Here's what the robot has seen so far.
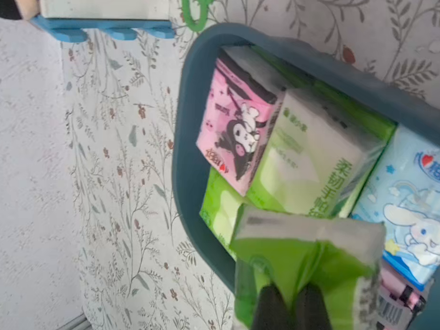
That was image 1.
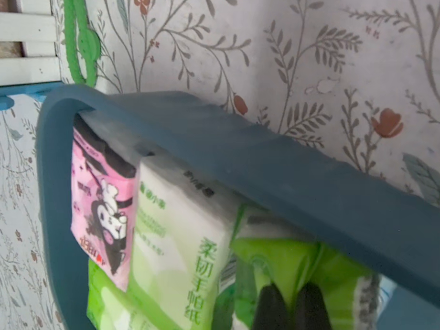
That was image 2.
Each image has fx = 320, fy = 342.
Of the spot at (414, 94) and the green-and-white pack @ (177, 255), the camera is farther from the green-and-white pack @ (177, 255).
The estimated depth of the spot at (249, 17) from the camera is 15.4 centimetres.
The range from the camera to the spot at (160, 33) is 20.2 centimetres.
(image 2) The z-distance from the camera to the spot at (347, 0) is 11.8 centimetres.
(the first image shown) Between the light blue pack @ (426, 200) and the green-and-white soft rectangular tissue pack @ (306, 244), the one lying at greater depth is the light blue pack.
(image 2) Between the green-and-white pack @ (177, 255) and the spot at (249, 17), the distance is 10.7 centimetres.
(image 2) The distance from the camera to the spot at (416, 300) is 13.2 centimetres.
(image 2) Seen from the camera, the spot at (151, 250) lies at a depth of 15.1 centimetres.
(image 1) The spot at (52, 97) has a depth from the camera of 63.8 centimetres.
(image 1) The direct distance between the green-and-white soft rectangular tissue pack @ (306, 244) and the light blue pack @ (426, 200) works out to 9.0 centimetres.
